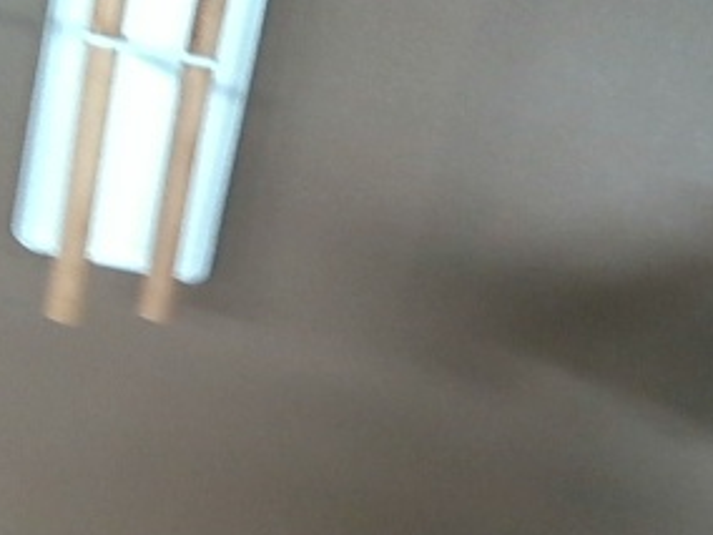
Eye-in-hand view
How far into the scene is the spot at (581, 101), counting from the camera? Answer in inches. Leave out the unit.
22.5
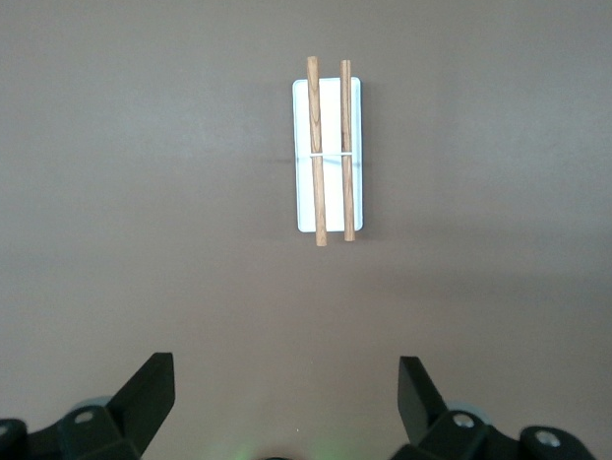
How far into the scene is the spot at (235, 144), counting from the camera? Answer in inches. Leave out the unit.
24.6
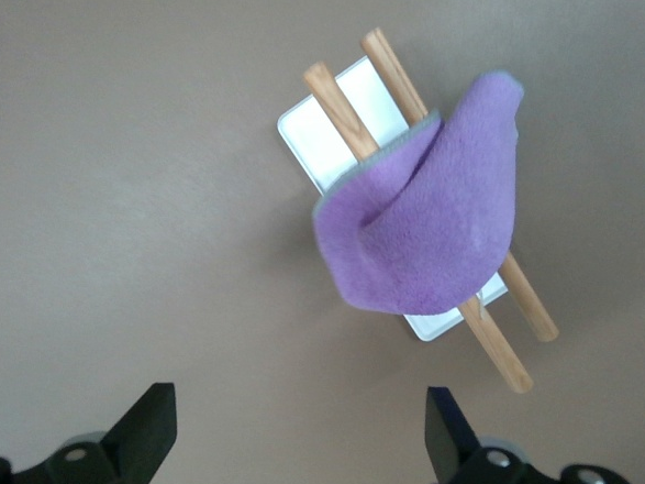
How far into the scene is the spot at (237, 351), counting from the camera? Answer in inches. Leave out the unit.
15.6
